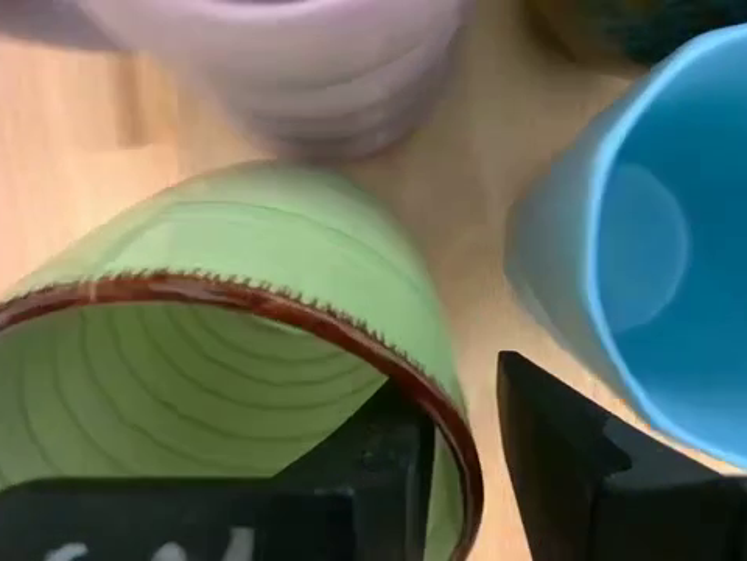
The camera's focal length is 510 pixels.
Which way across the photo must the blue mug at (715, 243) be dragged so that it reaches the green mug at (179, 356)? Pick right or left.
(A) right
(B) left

(B) left

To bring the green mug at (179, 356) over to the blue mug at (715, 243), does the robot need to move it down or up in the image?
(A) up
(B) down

(A) up

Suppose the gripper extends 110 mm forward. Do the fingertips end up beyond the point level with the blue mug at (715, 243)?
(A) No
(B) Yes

(B) Yes

